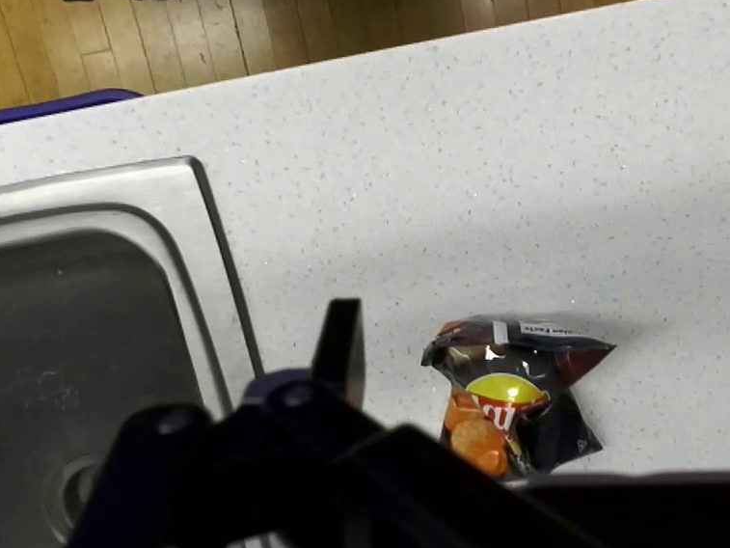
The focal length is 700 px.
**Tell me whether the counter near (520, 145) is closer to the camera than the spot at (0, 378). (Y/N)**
Y

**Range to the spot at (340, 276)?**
approximately 494mm

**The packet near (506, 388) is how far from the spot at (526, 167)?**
approximately 147mm

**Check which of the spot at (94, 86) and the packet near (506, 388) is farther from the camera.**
the spot at (94, 86)

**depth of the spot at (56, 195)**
approximately 490mm

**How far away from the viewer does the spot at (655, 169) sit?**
approximately 457mm

